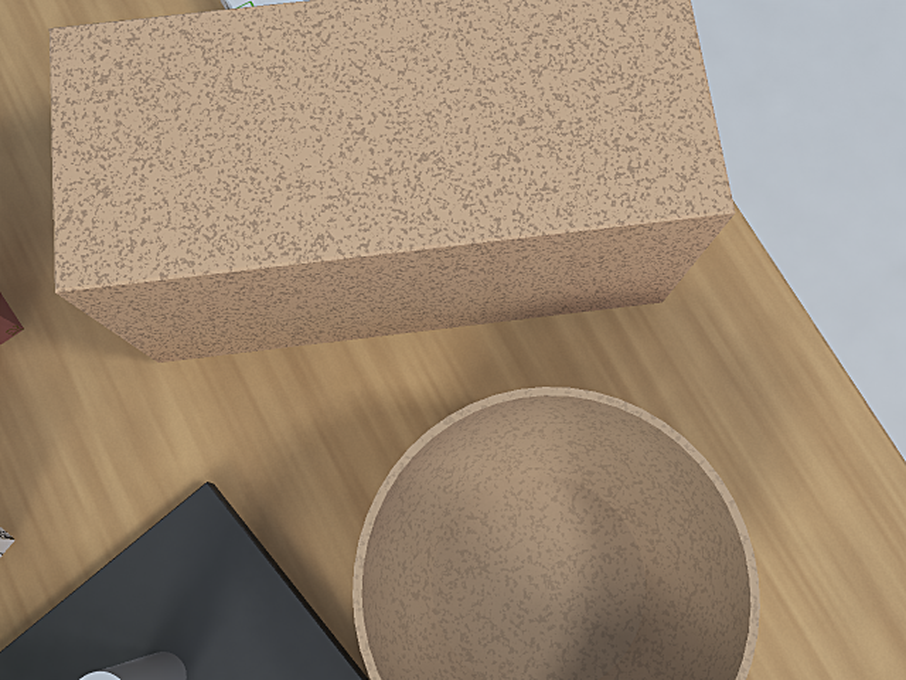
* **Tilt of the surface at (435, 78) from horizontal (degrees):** 0°
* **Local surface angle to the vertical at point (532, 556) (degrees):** 90°
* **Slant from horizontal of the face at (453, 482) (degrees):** 58°
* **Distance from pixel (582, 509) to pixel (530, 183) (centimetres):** 12.5 centimetres
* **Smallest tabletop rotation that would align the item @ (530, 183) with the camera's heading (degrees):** 82°
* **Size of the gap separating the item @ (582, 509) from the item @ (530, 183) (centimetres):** 3.7 centimetres
